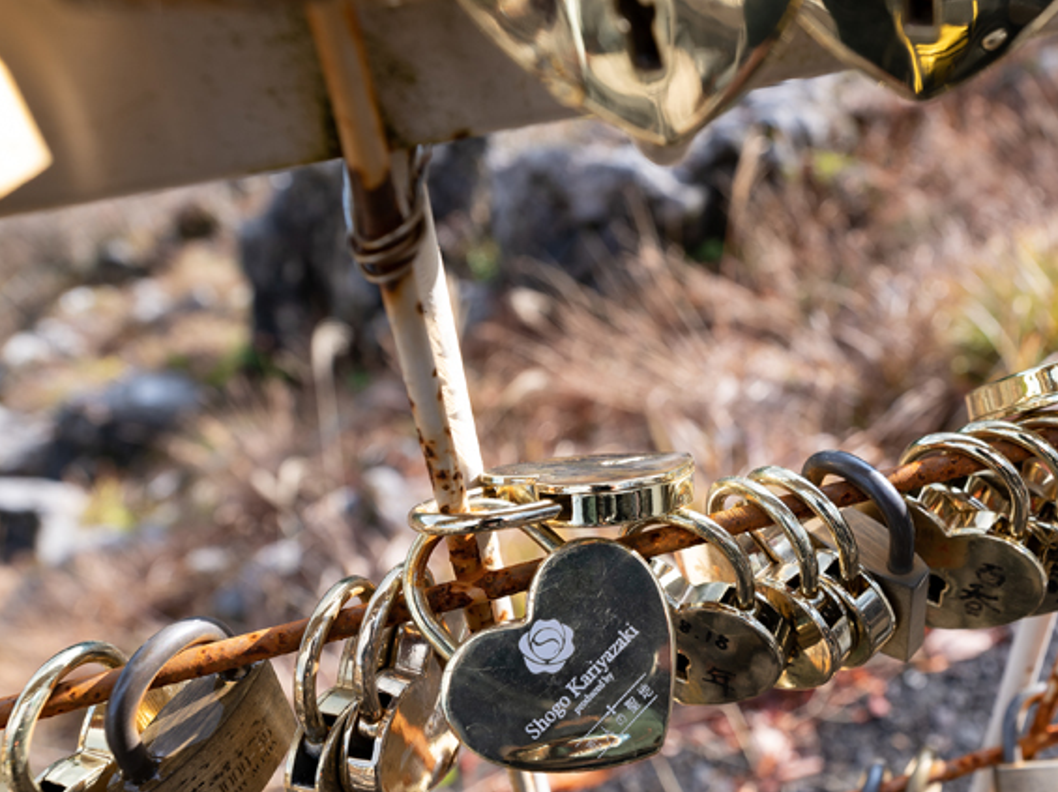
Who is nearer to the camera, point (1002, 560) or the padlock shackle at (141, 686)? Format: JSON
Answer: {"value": "padlock shackle at (141, 686)"}
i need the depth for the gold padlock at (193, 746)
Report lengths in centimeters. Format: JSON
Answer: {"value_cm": 27.8}
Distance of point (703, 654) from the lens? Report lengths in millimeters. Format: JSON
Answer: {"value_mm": 281}
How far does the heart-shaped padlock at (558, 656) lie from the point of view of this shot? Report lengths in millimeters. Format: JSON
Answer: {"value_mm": 256}
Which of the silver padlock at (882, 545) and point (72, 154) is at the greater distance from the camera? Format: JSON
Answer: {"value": "silver padlock at (882, 545)"}
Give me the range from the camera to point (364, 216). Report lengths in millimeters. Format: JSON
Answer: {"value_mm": 244}
